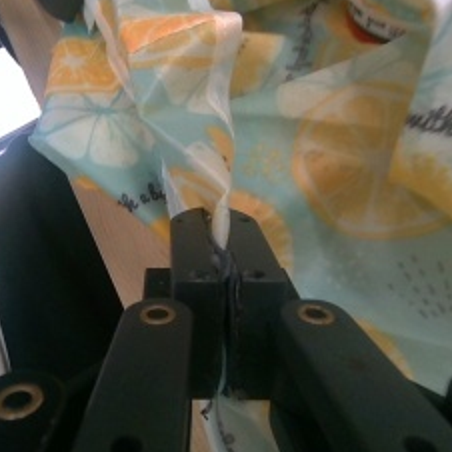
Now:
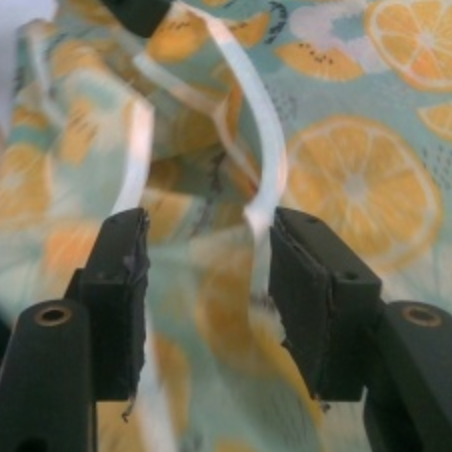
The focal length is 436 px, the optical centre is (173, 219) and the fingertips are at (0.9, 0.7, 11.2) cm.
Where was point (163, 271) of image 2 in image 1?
[247, 126]
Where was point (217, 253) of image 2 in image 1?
[311, 100]
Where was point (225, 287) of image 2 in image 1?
[324, 138]
